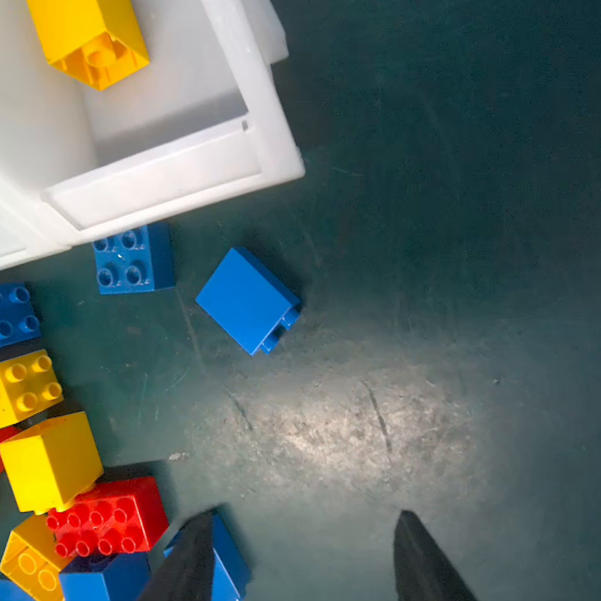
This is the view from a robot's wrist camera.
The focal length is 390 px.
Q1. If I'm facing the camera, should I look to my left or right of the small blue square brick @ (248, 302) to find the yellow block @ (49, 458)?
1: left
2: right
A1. 2

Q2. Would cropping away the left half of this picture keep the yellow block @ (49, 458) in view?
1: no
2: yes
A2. 1

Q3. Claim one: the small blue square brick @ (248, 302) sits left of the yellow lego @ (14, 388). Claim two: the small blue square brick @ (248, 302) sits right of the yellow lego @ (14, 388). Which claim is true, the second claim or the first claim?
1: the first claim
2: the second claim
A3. 2

